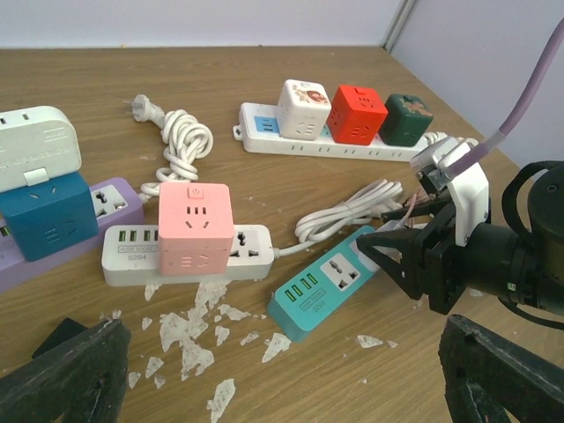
> For the white power strip at (257, 128) and the white plug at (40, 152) to be equally far from the camera by moving only the white power strip at (257, 128), should the white power strip at (257, 128) go toward the camera or away from the camera?
toward the camera
> Moving at the same steady speed straight from the camera, which could the gripper reach first, the blue adapter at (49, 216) or the white power strip at (257, 128)?
the blue adapter
> Which side of the photo, top or bottom, should a crop start from so that the blue adapter disappears before the white plug?
bottom
> Which direction, right or left, should a viewer glance to move from the white power strip at (257, 128) over to the white plug in this picture?
left
> To guide a person at the camera from the white plug to the white power strip at (257, 128), do I say go left or right?
right
